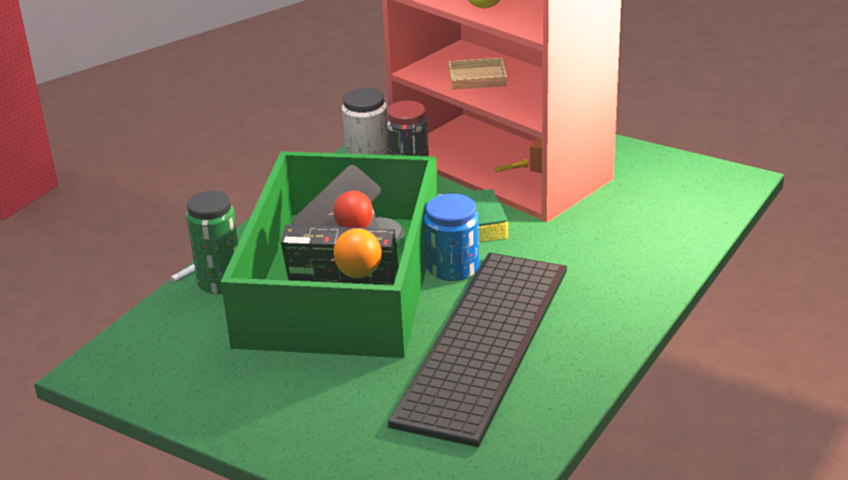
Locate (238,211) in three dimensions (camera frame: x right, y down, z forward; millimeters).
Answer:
(-549, -84, 4069)

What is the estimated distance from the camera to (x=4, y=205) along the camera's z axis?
4061 millimetres

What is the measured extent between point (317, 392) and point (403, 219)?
1.509ft

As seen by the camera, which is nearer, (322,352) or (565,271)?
(322,352)

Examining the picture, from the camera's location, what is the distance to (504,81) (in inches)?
92.08

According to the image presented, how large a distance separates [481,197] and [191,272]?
0.49 meters

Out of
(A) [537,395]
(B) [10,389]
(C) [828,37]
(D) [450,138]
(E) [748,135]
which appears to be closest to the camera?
(A) [537,395]

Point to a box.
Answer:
(318,254)

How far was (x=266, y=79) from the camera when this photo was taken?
480.4 centimetres

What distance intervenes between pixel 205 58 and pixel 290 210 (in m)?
2.78

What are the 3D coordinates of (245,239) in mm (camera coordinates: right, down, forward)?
(-267, -1, 2055)

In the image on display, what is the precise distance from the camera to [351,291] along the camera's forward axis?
194.0 cm

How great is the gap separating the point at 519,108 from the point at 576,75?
0.12 meters

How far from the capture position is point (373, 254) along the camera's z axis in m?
2.02

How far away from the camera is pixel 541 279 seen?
2.12 meters

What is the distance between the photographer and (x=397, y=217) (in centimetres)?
230.4

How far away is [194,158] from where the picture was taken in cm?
435.0

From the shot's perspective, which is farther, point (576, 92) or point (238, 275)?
point (576, 92)
